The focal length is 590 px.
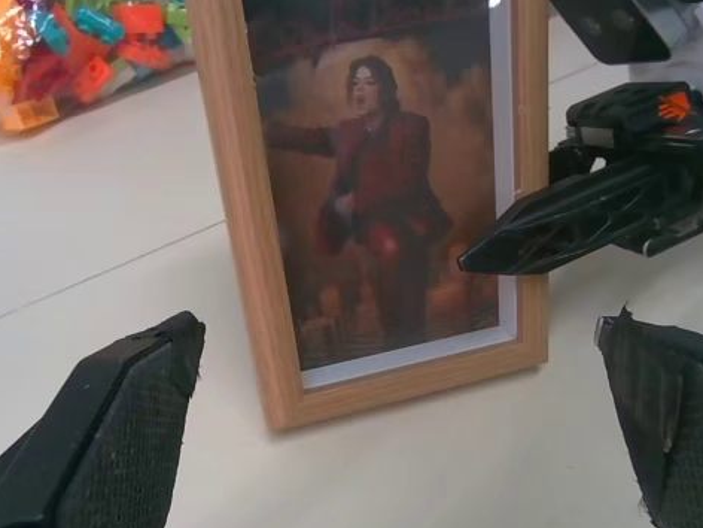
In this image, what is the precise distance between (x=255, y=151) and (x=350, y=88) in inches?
1.46

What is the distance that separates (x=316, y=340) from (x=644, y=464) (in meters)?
0.14

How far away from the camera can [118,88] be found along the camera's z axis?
1.510 ft

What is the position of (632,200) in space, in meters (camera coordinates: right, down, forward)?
(0.096, -0.022, 0.199)

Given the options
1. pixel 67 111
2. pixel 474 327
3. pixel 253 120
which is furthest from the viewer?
pixel 67 111

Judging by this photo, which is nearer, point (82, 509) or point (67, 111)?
point (82, 509)

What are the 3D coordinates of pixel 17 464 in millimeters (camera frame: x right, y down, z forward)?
(-36, 21, 61)

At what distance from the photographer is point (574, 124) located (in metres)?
0.23

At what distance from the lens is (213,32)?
0.548 ft

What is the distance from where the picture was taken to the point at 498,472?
0.20 metres

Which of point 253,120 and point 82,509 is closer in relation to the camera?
point 82,509

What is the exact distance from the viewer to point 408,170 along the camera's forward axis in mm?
202

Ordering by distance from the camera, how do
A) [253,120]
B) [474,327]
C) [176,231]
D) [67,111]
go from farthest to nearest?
[67,111] → [176,231] → [474,327] → [253,120]

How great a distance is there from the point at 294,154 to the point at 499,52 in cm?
7.6

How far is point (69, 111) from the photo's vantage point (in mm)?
437

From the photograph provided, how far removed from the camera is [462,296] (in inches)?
8.64

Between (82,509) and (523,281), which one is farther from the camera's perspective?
(523,281)

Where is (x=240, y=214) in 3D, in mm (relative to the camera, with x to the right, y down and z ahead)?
(-35, -16, 186)

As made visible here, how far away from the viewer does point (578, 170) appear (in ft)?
0.77

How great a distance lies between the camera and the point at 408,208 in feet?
0.67

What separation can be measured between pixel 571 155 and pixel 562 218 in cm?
5.3

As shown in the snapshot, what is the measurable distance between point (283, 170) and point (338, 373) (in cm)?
7.7

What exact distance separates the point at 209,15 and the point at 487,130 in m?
0.10
